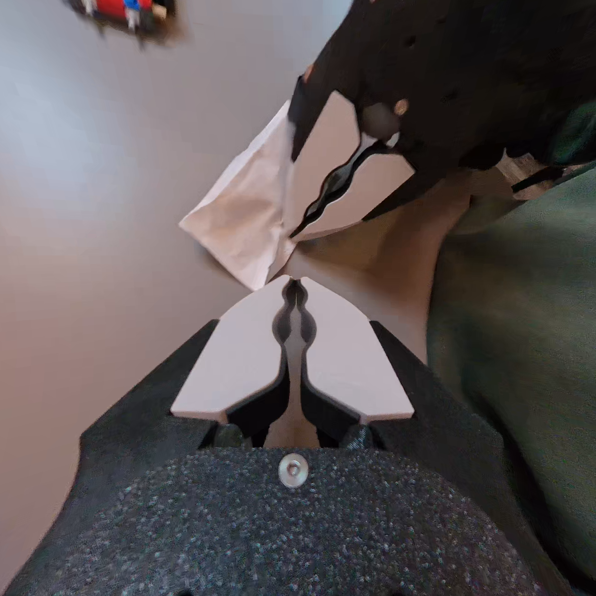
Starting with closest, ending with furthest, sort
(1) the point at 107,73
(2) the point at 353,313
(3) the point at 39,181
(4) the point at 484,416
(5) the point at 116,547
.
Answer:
(5) the point at 116,547
(2) the point at 353,313
(3) the point at 39,181
(1) the point at 107,73
(4) the point at 484,416

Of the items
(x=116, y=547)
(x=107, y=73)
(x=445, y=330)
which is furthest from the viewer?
(x=445, y=330)

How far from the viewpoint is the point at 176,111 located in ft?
0.594

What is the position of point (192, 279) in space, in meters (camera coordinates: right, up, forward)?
(-0.070, 0.012, 0.167)

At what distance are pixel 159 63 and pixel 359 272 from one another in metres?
0.219

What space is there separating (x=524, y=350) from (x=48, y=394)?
0.299 meters

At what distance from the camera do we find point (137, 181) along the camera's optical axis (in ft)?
0.535

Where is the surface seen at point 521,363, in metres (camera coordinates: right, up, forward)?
(0.163, -0.048, 0.182)

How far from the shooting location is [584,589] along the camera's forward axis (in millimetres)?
162

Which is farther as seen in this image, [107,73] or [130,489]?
[107,73]

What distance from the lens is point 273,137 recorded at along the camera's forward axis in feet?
0.557

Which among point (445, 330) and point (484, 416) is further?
point (445, 330)

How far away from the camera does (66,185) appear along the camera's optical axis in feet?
0.483

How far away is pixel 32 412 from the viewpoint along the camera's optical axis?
0.125 meters

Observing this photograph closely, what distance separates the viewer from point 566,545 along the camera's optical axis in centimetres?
16.1

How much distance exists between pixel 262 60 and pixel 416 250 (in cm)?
22.5

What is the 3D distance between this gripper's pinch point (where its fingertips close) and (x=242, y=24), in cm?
24.4

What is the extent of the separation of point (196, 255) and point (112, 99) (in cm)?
11.6

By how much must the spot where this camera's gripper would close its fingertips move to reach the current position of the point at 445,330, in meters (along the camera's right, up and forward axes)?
(0.138, -0.040, 0.090)

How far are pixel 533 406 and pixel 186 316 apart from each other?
0.243m

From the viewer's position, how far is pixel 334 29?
26.3 cm

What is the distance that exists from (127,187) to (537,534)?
371mm

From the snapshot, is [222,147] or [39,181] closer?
[39,181]

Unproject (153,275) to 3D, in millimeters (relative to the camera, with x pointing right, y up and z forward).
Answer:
(-91, 14, 158)

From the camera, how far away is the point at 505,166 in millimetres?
659

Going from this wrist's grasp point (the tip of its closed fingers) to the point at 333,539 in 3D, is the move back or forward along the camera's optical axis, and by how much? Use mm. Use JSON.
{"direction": "back", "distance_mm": 103}

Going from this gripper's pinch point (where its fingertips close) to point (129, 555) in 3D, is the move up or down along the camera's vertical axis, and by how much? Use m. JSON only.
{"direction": "down", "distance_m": 0.049}
